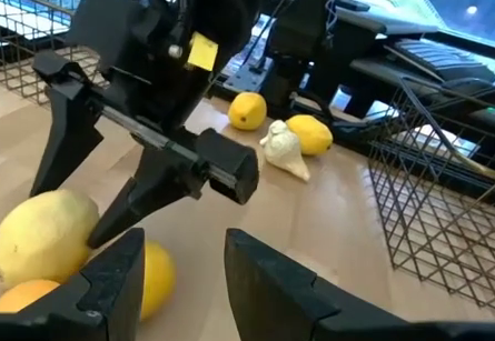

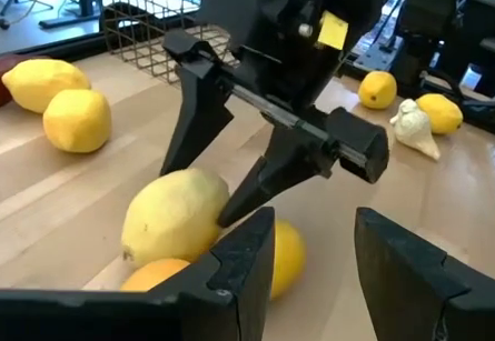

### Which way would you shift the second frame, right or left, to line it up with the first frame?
Left

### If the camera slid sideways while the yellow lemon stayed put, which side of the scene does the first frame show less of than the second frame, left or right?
Left

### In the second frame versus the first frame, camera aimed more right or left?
Left

